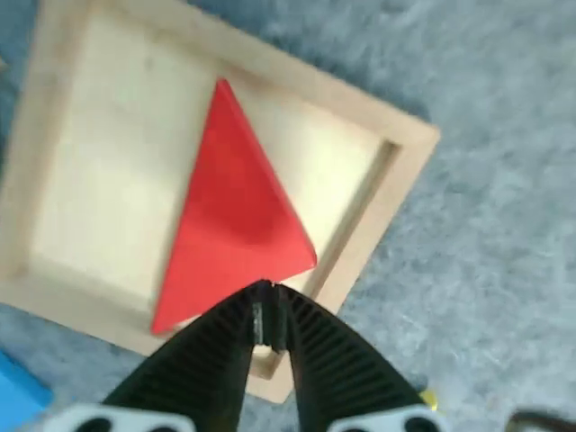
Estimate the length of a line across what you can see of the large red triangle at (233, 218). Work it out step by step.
Physical size ≈ 4.4 cm
Edges: (185, 205), (308, 238)
Apparent size = sqrt((308 - 185)^2 + (238 - 205)^2) = 127 px
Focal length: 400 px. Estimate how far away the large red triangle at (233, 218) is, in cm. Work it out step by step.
Distance = focal length * physical size / apparent size = 400 * 4.4 / 127 = 13.9 cm
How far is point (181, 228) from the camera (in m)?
0.142
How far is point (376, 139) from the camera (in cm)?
13.1
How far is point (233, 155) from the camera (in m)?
0.131
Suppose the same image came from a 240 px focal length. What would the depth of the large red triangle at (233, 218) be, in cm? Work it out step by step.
Distance = focal length * physical size / apparent size = 240 * 4.4 / 127 = 8.3 cm
